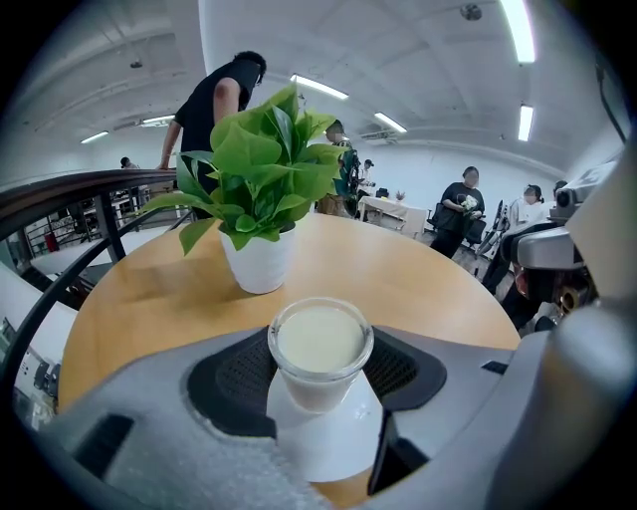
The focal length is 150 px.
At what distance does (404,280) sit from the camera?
0.290m

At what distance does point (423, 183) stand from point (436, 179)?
16.86 inches

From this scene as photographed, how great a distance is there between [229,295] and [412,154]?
19.718 feet

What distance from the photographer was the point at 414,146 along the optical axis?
12.706 ft

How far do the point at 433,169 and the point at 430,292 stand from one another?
5.354m

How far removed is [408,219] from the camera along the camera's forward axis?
2.438 metres

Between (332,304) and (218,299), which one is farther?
(218,299)

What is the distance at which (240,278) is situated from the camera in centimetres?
19.4

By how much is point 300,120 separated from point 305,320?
0.799 ft

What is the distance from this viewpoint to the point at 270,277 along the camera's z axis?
0.655 feet

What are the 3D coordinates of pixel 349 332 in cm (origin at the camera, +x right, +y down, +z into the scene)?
(1.7, 4.4, 7.8)

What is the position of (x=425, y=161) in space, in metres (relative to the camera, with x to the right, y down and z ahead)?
(3.342, -2.897, 3.719)

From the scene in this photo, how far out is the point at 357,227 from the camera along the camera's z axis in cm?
63.8

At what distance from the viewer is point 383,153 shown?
478.1 centimetres

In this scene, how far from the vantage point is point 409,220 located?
96.85 inches

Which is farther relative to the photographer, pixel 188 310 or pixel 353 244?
pixel 353 244

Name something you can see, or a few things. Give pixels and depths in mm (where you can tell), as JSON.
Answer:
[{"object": "dish", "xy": [333, 433]}, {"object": "cup", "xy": [320, 350], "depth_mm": 69}]
